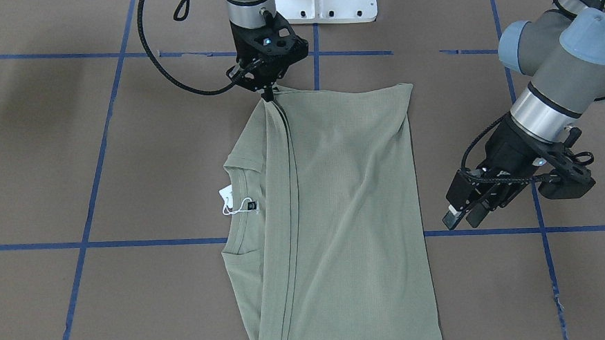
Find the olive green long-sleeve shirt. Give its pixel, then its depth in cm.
(326, 253), 80.6 cm
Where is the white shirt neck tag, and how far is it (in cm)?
(226, 194), 85.2 cm
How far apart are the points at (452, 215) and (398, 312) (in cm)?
19.5
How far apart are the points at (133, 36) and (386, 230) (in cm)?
66.5
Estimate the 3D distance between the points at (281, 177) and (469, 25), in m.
0.544
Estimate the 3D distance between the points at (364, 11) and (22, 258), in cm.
79.4
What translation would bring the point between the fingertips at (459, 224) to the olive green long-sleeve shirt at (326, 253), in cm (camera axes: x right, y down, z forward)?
-20.3, 5.9, 9.3
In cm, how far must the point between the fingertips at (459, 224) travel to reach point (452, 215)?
4.4
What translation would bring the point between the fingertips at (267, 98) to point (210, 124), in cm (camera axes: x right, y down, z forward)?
-11.3, 4.8, 1.5
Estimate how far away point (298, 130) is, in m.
0.907
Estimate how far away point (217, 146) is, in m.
0.894
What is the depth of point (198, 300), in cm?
78.1
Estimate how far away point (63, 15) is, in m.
1.011
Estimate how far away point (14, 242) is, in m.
0.807
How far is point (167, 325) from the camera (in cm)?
76.1
